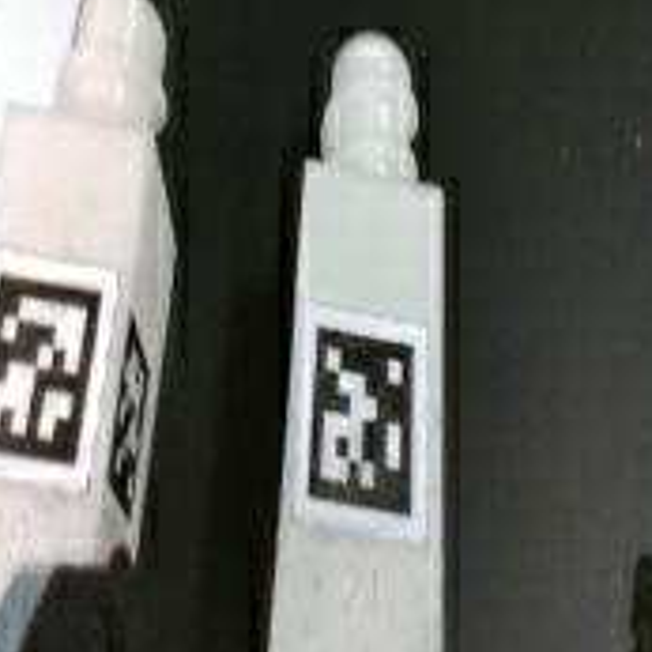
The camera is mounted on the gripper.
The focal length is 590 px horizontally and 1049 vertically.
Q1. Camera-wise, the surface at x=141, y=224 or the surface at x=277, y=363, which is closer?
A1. The surface at x=141, y=224

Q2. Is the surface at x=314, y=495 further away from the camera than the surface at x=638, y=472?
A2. No

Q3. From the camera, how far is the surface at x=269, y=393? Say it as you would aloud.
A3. One hundred forty-five millimetres

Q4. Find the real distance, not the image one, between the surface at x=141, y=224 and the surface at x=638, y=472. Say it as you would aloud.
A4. One hundred twenty-two millimetres

